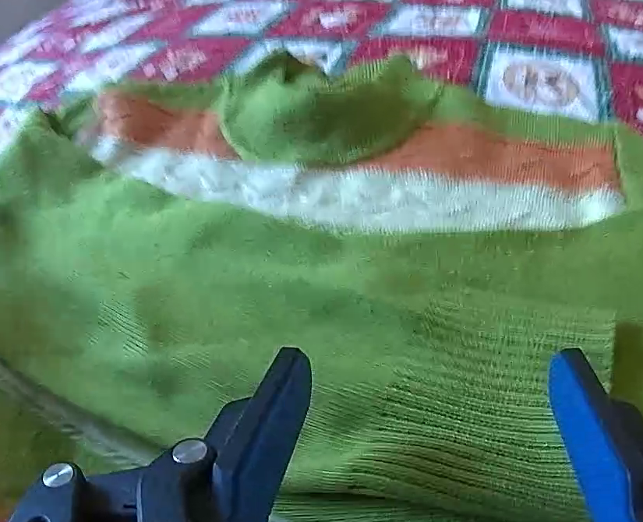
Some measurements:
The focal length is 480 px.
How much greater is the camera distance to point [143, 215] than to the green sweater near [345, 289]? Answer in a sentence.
Measured from the camera, point [143, 215] sits behind the green sweater near [345, 289] by 5.8 centimetres.
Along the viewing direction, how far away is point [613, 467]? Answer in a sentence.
The estimated depth of point [613, 467] from the camera is 6.4 centimetres.
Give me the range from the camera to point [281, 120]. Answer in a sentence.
The z-distance from the camera to point [281, 120] is 24.7 centimetres.
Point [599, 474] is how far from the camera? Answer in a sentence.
Point [599, 474] is at a depth of 6.9 centimetres.
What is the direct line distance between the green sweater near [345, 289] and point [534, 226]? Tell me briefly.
Straight-line distance, the green sweater near [345, 289] to point [534, 226]: 8.3 centimetres.
